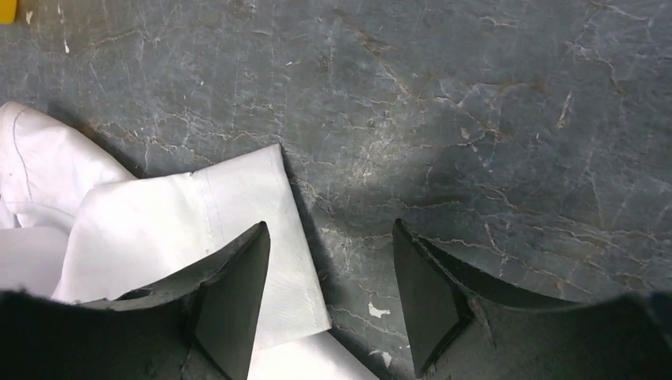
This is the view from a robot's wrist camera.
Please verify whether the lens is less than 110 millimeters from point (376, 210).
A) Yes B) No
B
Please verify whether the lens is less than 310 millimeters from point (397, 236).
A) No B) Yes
B
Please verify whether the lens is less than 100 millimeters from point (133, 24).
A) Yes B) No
B
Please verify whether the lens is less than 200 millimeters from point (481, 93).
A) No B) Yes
B
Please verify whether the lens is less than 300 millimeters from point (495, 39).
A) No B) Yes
B
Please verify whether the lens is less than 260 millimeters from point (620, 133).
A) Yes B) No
A
